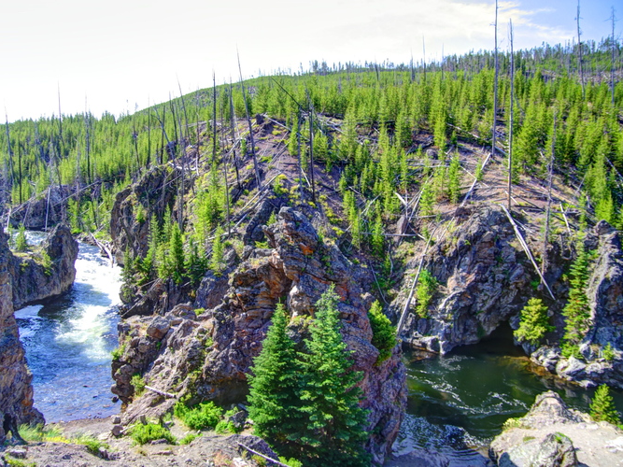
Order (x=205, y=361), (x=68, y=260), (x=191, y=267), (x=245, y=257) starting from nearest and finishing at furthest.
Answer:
(x=205, y=361), (x=245, y=257), (x=191, y=267), (x=68, y=260)

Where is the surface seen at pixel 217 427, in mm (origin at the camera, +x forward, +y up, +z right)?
(18310, -8721, -4252)

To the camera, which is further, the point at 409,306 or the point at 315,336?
the point at 409,306

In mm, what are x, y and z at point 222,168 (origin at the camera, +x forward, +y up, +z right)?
(59891, 9563, -13084)

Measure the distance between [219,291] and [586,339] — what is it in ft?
104

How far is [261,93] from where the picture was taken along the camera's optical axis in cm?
7723

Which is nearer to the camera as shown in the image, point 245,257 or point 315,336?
point 315,336

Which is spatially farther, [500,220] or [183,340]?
[500,220]

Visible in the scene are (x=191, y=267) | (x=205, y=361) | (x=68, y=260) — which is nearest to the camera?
(x=205, y=361)

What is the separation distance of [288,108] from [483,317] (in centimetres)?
4635

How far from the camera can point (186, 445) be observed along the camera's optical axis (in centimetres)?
1495

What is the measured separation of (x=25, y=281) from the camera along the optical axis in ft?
155

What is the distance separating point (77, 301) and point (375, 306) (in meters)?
43.4

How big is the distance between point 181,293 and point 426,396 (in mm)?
23965

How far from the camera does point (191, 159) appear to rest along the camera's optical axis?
66.5m

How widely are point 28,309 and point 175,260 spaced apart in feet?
73.3

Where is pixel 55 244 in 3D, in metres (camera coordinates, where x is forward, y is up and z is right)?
(52.38, -1.38, -33.08)

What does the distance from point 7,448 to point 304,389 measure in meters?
10.2

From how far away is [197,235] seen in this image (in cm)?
4486

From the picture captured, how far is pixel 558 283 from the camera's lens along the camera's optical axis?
127ft

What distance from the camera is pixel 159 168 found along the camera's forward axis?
6081 cm

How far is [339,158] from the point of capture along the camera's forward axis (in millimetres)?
59441

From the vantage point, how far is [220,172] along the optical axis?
57.7 m
